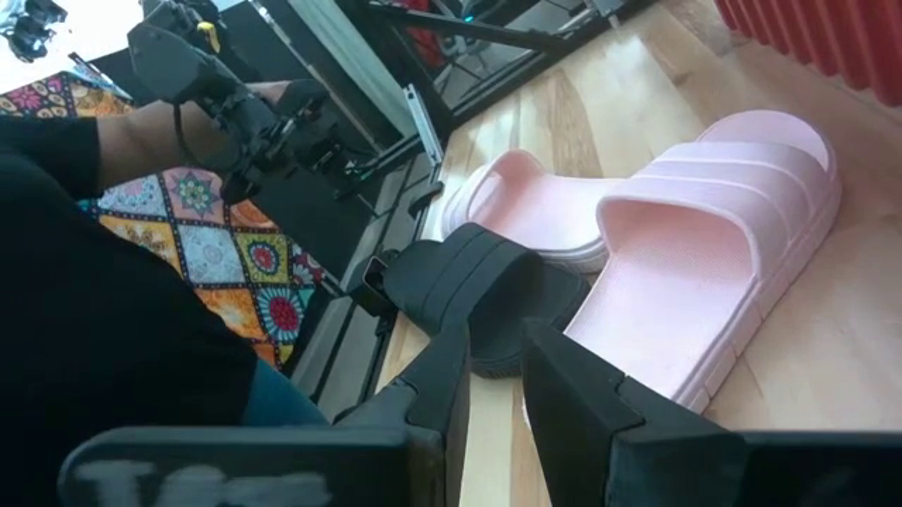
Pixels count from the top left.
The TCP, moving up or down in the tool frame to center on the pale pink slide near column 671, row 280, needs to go 0.045 m down.
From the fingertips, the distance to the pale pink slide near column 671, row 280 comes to 0.179 m.
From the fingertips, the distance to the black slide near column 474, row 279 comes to 0.215 m.
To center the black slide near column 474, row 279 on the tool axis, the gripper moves 0.004 m right and 0.074 m down.
